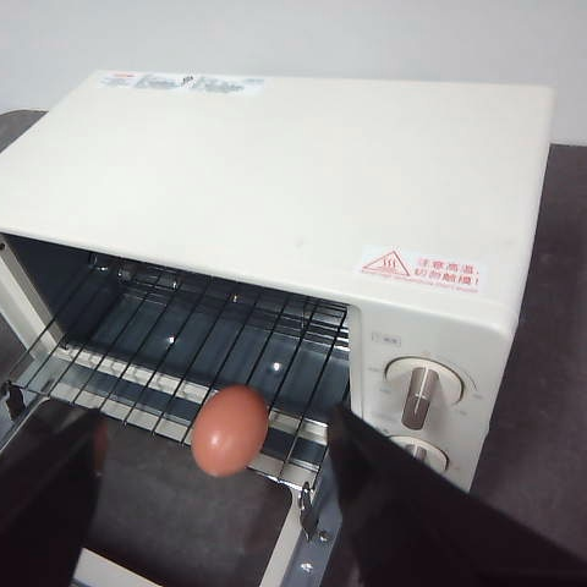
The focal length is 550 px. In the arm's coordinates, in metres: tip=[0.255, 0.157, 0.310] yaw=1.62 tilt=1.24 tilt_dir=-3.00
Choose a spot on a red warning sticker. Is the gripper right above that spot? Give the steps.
Red warning sticker: at (421, 269)
Where the gripper would land: (278, 577)
Gap right in the image ≈ 0.077 m
Gap up in the image ≈ 0.125 m
Image right, in the arm's axes = (cos(yaw), sin(yaw)) = (cos(1.62), sin(1.62)) = (-0.049, 0.999)
Image up, in the arm's axes = (-sin(yaw), cos(yaw)) = (-0.999, -0.049)
Move = gap right × image right + gap up × image up = 0.077 × (-0.049, 0.999) + 0.125 × (-0.999, -0.049) = (-0.129, 0.071) m
Target = tip + move = (0.255, 0.157) + (-0.129, 0.071) = (0.126, 0.228) m
Distance to move = √((-0.129)² + 0.071²) = 0.147 m
Lined up (within 0.02 m)? 0.147 ≥ 0.02, so no
